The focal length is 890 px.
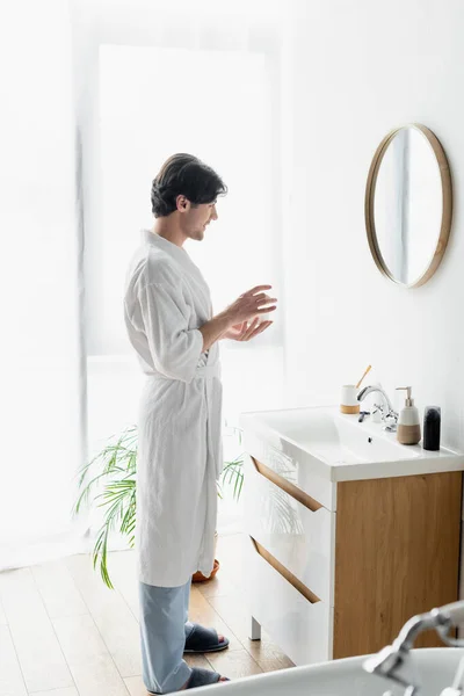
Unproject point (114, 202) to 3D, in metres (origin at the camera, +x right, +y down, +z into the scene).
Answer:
(-0.50, -0.61, 3.74)

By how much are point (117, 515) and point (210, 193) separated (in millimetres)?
1729

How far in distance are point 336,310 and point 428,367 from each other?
0.70 metres

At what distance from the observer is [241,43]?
3.78 metres

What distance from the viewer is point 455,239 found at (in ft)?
8.07

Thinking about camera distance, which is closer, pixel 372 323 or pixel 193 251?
pixel 372 323

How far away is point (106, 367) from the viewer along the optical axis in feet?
12.6

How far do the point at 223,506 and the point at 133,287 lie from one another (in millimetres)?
1822

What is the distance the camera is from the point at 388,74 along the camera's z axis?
2.79 metres

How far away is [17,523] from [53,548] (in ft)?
0.62

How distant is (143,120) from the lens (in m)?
3.71

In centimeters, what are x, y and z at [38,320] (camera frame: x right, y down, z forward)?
(-80, -11, 367)

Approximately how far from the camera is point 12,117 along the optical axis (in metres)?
3.55

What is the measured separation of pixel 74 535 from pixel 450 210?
2.22 m

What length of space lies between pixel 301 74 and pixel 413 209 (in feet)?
3.69

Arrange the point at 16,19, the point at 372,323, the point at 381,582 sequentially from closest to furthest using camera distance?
the point at 381,582
the point at 372,323
the point at 16,19

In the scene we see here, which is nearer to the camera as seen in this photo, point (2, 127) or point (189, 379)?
point (189, 379)

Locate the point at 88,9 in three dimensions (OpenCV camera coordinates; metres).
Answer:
(-0.58, -1.38, 3.62)

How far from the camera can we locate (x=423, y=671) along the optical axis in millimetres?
1594

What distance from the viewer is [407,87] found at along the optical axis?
8.76 ft

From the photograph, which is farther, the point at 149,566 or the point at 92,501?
the point at 92,501

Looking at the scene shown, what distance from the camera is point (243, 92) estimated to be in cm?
382

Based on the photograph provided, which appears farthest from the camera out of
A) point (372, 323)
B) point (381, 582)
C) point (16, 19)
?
point (16, 19)
